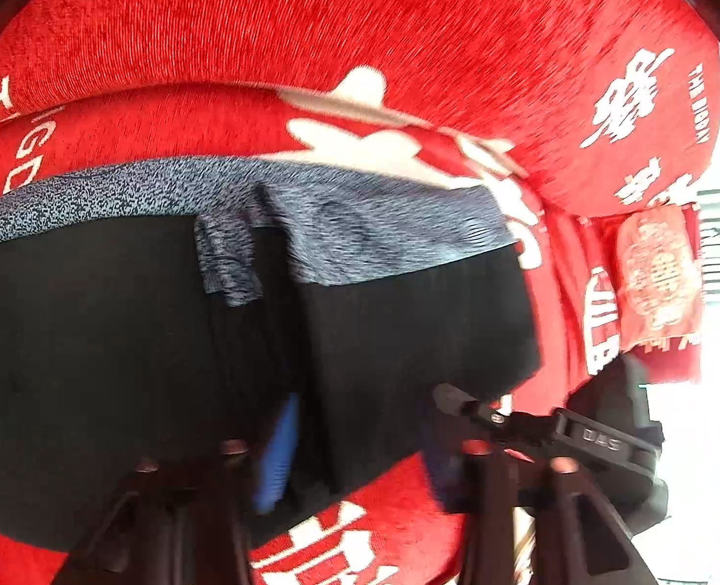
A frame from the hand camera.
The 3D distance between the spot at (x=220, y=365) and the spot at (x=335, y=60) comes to 19.6 cm.
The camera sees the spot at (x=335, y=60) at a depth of 14.9 cm.
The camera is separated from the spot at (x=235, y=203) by 16.1 cm.
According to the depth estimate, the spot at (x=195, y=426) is 13.2 cm from the camera.
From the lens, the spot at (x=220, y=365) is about 14.5 cm away.
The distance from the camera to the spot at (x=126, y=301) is 12.2 cm.
